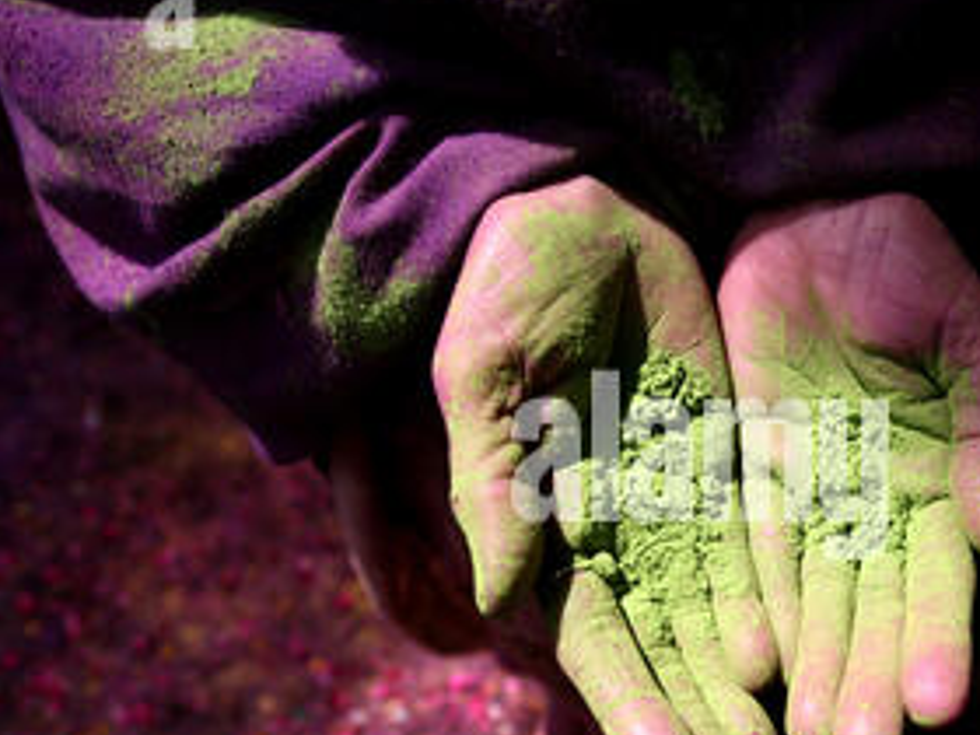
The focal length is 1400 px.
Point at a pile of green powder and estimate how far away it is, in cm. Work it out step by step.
Pixel: (694, 537)
Opposite edges: (572, 533), (904, 502)
Span in pixels = √((904 - 572)² + (533 - 502)²) = 333 px
Real span ≈ 8.7 cm
Distance from the camera = focal length × real span / span in pixels = 1400 × 8.7 / 333 = 36.6 cm
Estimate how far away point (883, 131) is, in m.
0.376
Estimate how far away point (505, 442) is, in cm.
35.3
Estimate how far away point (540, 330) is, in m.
0.360
